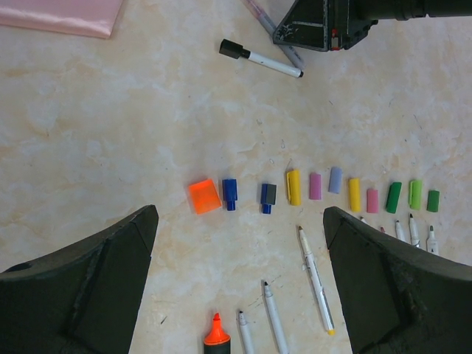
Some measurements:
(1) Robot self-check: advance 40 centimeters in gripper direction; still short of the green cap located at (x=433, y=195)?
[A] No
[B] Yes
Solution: A
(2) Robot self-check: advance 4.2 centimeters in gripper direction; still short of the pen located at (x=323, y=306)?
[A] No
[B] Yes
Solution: A
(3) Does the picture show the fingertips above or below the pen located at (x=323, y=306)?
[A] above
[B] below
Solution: A
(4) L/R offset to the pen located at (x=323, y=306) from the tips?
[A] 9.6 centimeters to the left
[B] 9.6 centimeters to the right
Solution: B
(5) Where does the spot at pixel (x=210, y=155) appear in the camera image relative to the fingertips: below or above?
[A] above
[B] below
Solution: A
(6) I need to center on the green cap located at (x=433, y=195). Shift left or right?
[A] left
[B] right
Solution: B
